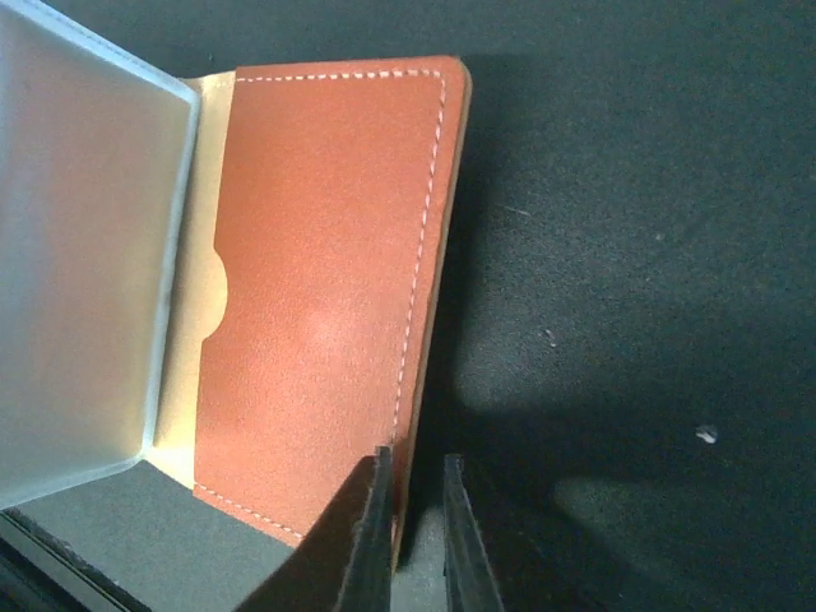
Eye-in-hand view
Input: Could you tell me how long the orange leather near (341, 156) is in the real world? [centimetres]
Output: Estimated 10.0 centimeters.
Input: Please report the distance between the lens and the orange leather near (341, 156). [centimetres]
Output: Roughly 9.8 centimeters from the viewpoint.
